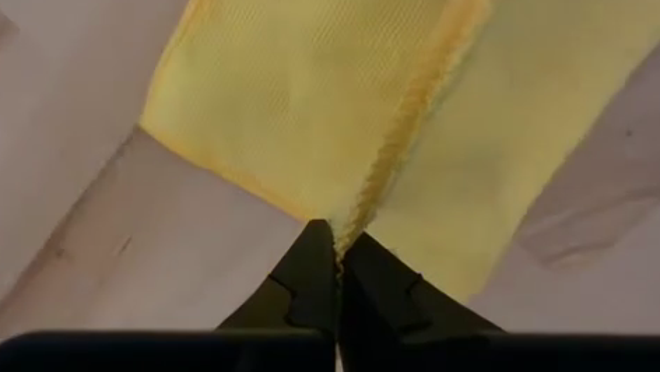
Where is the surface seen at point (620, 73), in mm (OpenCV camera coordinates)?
(110, -43, 179)

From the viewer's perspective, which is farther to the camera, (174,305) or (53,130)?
(174,305)

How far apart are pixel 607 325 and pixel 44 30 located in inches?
11.09

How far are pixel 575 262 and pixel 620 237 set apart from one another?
0.020 meters

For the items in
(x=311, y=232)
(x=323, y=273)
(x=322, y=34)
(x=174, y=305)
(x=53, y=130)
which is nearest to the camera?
(x=323, y=273)

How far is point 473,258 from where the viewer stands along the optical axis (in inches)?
7.88

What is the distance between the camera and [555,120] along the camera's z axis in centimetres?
18.4

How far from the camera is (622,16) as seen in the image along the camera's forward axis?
173 millimetres

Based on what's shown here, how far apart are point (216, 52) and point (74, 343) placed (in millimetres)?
164

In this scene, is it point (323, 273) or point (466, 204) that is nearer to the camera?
point (323, 273)

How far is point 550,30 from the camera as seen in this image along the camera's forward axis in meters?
0.175

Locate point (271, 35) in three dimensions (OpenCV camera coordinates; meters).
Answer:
(-0.023, -0.060, 0.178)

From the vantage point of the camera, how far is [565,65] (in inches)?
7.04

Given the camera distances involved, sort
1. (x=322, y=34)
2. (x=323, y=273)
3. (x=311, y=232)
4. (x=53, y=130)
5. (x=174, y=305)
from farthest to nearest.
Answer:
(x=174, y=305) > (x=53, y=130) > (x=322, y=34) > (x=311, y=232) > (x=323, y=273)

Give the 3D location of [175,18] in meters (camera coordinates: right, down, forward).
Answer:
(-0.065, -0.070, 0.183)

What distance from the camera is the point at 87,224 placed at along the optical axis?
0.211m

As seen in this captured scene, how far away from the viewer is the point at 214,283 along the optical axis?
0.707ft

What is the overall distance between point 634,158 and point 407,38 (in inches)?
4.09

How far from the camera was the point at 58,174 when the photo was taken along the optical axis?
0.204 meters

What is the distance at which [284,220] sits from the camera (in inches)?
8.06

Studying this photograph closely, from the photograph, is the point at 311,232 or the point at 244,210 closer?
the point at 311,232

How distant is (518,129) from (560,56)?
31 mm
